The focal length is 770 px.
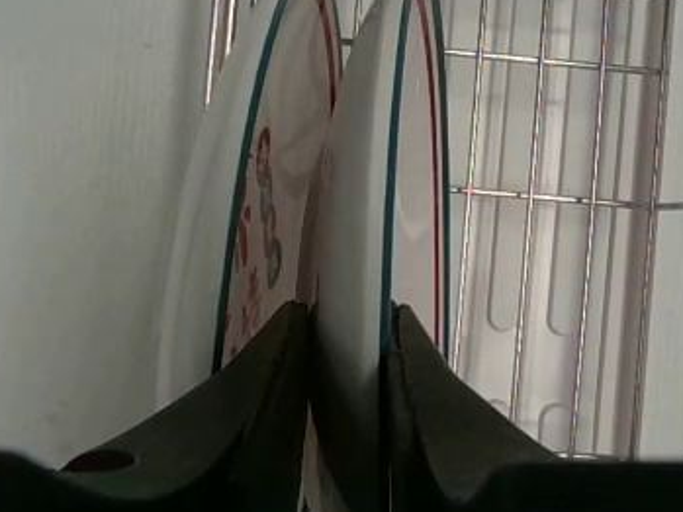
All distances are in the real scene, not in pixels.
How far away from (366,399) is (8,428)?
0.295m

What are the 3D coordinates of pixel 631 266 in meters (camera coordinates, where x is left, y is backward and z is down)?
(-0.137, -0.354, 0.005)

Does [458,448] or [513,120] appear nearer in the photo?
[458,448]

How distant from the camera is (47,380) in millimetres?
362

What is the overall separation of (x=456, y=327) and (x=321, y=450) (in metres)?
0.227

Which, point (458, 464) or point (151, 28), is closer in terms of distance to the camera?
point (458, 464)

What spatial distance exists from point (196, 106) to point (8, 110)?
0.086 metres

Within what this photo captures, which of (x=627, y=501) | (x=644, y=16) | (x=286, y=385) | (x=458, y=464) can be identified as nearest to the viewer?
(x=627, y=501)

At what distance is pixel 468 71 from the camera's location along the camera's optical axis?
35.0 cm

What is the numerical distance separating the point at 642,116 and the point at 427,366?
287 millimetres

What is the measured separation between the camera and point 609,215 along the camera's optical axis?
35.4cm

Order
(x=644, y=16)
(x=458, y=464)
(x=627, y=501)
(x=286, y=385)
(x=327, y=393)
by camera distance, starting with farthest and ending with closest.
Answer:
(x=644, y=16) → (x=327, y=393) → (x=286, y=385) → (x=458, y=464) → (x=627, y=501)

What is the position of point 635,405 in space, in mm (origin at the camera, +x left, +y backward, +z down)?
(-138, -354, 70)

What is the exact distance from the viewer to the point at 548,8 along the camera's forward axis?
1.145 ft

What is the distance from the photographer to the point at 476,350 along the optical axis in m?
0.352

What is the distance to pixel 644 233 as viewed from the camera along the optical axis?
1.162 feet

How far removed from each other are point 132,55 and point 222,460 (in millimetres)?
314

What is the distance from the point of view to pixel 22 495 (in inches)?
1.40

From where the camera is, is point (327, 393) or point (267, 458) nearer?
point (267, 458)

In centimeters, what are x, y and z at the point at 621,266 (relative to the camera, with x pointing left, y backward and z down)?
(-13.2, -35.4, 0.5)

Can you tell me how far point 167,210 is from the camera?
35.8 centimetres

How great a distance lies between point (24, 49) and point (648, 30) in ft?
0.953

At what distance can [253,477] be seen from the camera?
7.5cm
